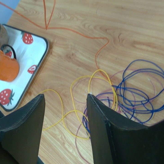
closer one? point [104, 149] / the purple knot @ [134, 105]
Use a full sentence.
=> Between point [104, 149] and the purple knot @ [134, 105], the one that comes first in depth is point [104, 149].
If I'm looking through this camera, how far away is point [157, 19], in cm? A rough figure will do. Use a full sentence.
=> In this image, the depth of point [157, 19] is roughly 34 cm.
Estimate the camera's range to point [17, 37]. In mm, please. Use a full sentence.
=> Relative to the camera, point [17, 37] sits at a depth of 547 mm.
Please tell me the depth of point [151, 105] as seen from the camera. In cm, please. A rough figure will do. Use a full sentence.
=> The distance from the camera to point [151, 105] is 30 cm.
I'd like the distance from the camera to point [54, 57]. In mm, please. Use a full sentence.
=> Seen from the camera, point [54, 57] lies at a depth of 442 mm.
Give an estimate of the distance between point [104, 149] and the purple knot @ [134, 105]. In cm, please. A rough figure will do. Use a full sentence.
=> The segment joining point [104, 149] and the purple knot @ [134, 105] has a length of 25 cm.
